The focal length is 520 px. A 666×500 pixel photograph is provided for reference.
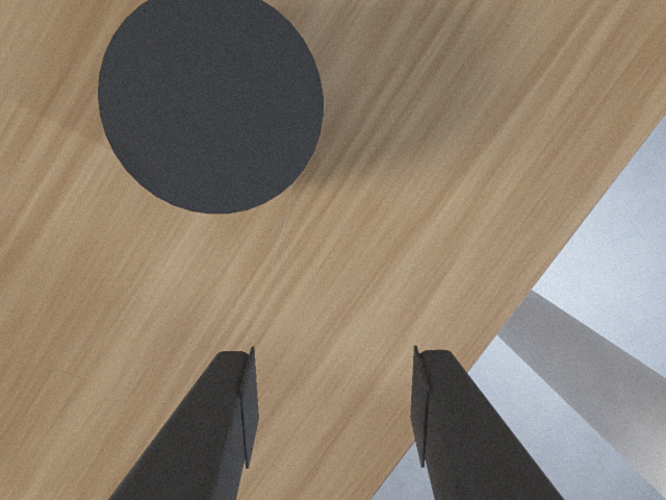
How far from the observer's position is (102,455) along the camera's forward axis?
0.184 metres

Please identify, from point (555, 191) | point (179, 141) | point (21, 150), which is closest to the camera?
point (179, 141)

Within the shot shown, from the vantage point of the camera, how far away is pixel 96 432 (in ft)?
0.595

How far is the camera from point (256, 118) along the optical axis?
0.133 metres

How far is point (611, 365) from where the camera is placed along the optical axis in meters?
0.561

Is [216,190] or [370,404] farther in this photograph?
[370,404]

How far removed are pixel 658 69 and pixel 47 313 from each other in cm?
21.5

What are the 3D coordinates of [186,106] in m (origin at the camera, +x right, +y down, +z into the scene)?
(-0.036, -0.036, 0.130)

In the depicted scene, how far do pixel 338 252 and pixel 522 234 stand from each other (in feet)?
0.211

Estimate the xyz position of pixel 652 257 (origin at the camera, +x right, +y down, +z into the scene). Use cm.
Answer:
(57.7, 1.4, 94.4)

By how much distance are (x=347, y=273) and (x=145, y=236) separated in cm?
6.7

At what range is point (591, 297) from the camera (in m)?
0.950

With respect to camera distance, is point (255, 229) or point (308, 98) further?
point (255, 229)

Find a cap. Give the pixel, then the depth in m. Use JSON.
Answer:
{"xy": [210, 102], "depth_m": 0.131}

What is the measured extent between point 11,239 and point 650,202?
39.51 inches

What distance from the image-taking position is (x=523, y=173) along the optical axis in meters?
0.176

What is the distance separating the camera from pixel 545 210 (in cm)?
18.0

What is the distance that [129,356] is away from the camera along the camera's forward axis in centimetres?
17.6
